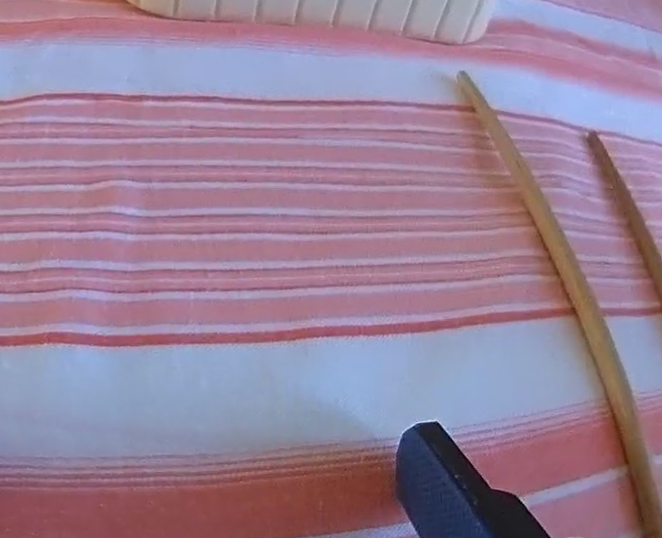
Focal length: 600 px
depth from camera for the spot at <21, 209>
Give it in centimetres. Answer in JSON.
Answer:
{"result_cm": 13}
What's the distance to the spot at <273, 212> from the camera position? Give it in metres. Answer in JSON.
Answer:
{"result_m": 0.15}
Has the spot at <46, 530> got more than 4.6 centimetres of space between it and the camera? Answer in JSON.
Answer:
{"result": true}
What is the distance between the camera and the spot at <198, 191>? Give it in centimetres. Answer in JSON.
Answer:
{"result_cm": 15}
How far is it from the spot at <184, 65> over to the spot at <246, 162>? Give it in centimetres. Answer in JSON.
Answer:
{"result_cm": 4}
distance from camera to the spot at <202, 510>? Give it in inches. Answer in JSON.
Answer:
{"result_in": 4}
